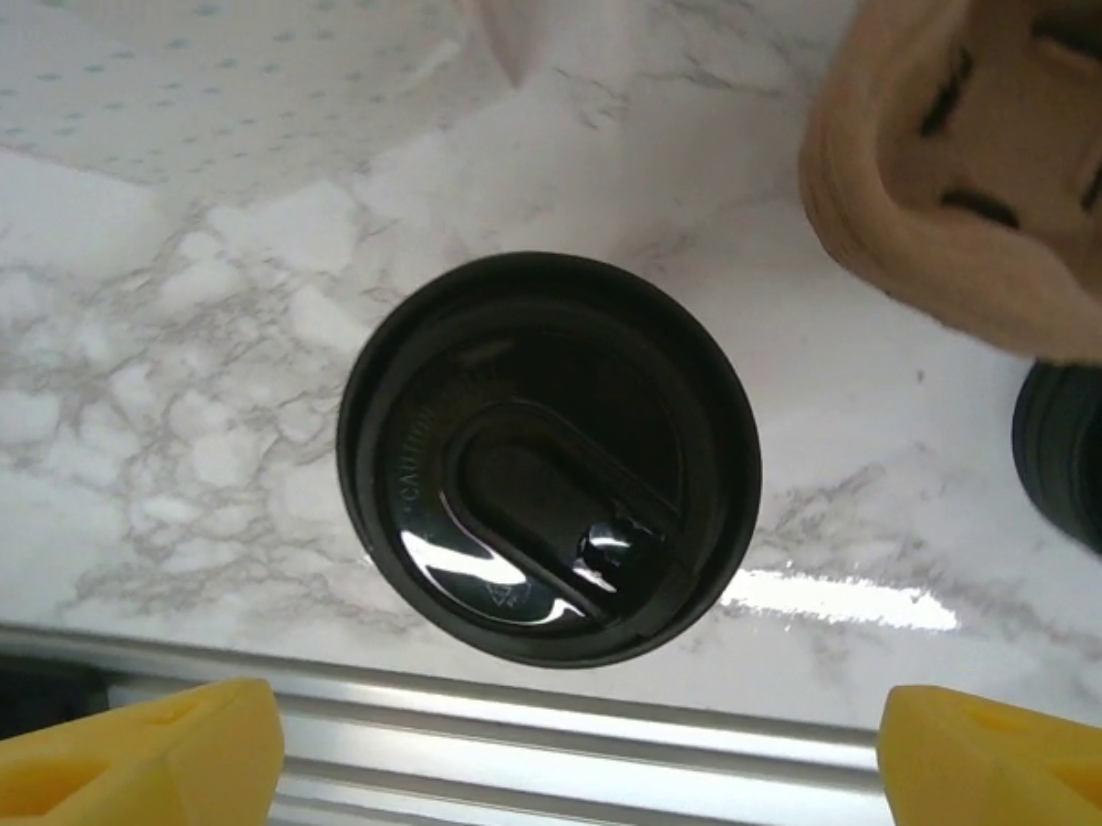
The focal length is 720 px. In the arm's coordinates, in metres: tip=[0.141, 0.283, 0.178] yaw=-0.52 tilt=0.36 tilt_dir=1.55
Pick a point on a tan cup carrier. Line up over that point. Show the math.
Tan cup carrier: at (997, 165)
Going straight down, the gripper lands at: (624, 593)
Gap right in the picture ≈ 0.087 m
Gap up in the picture ≈ 0.095 m
Picture right, in the arm's axes = (cos(yaw), sin(yaw)) = (cos(-0.52), sin(-0.52)) = (0.868, -0.497)
Picture up, in the arm's axes = (-sin(yaw), cos(yaw)) = (0.497, 0.868)
Move = gap right × picture right + gap up × picture up = 0.087 × (0.868, -0.497) + 0.095 × (0.497, 0.868) = (0.123, 0.039) m
Target = tip + move = (0.141, 0.283) + (0.123, 0.039) = (0.264, 0.322) m
Length of the move = √(0.123² + 0.039²) = 0.129 m
Lined up to begin with (within 0.02 m)? 0.129 ≥ 0.02, so no
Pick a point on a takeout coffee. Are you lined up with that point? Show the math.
Takeout coffee: at (550, 456)
Going straight down, the gripper lands at: (624, 593)
Gap right in the picture ≈ -0.014 m
Gap up in the picture ≈ 0.027 m
Picture right, in the arm's axes = (cos(yaw), sin(yaw)) = (cos(-0.52), sin(-0.52)) = (0.868, -0.497)
Picture up, in the arm's axes = (-sin(yaw), cos(yaw)) = (0.497, 0.868)
Move = gap right × picture right + gap up × picture up = -0.014 × (0.868, -0.497) + 0.027 × (0.497, 0.868) = (0.001, 0.030) m
Target = tip + move = (0.141, 0.283) + (0.001, 0.030) = (0.142, 0.313) m
Length of the move = √(0.001² + 0.030²) = 0.030 m
Lined up (within 0.02 m)? 0.030 ≥ 0.02, so no
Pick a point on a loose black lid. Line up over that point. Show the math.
Loose black lid: at (1097, 465)
Going straight down, the gripper lands at: (624, 593)
Gap right in the picture ≈ 0.122 m
Gap up in the picture ≈ 0.014 m
Picture right, in the arm's axes = (cos(yaw), sin(yaw)) = (cos(-0.52), sin(-0.52)) = (0.868, -0.497)
Picture up, in the arm's axes = (-sin(yaw), cos(yaw)) = (0.497, 0.868)
Move = gap right × picture right + gap up × picture up = 0.122 × (0.868, -0.497) + 0.014 × (0.497, 0.868) = (0.113, -0.048) m
Target = tip + move = (0.141, 0.283) + (0.113, -0.048) = (0.254, 0.235) m
Length of the move = √(0.113² + (-0.048)²) = 0.123 m
Lined up to begin with (within 0.02 m)? 0.123 ≥ 0.02, so no
